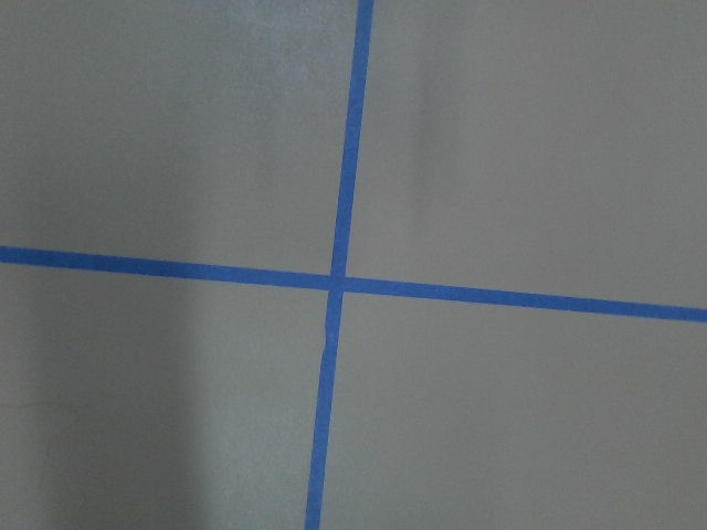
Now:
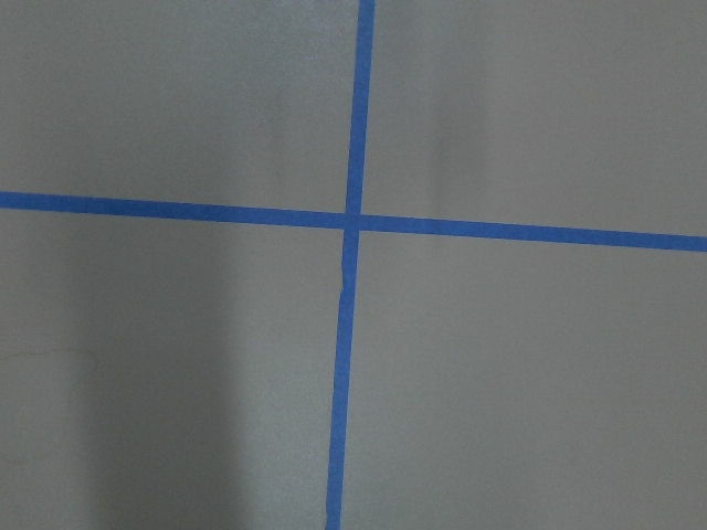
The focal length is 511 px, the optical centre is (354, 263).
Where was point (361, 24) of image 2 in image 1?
[352, 95]
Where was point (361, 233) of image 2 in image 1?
[345, 294]
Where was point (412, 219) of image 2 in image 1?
[394, 282]
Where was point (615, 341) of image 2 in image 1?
[581, 401]
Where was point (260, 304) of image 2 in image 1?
[243, 361]
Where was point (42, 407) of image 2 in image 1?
[20, 461]
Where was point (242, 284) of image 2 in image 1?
[227, 341]
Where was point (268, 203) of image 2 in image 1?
[256, 263]
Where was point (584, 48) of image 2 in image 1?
[561, 125]
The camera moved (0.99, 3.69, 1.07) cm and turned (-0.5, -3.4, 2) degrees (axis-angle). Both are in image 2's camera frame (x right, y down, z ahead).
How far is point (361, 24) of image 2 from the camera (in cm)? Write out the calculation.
Same point in image 1: (352, 95)
Lens distortion: small
Without the rotation = (352, 95) rotated by (0.5, 3.4, -2) degrees = (376, 89)
Disparity in y = 89 - 24 = 65 px
Pixels from centre = 89 - 263 = -174 px
Depth = (focal length × move down - pixels from centre × move ahead) / disparity = (511 × 3.69 - (-174) × 1.07) / 65 = (1885.59 - (-186.18)) / 65 = 2071.77 / 65 = 31.9 cm
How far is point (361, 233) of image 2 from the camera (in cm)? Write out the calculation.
Same point in image 1: (345, 294)
Lens distortion: small
Without the rotation = (345, 294) rotated by (0.5, 3.4, -2) degrees = (376, 289)
Disparity in y = 289 - 233 = 56 px
Pixels from centre = 289 - 263 = 26 px
Depth = (focal length × move down - pixels from centre × move ahead) / disparity = (511 × 3.69 - 26 × 1.07) / 56 = (1885.59 - 27.82) / 56 = 1857.77 / 56 = 33.2 cm
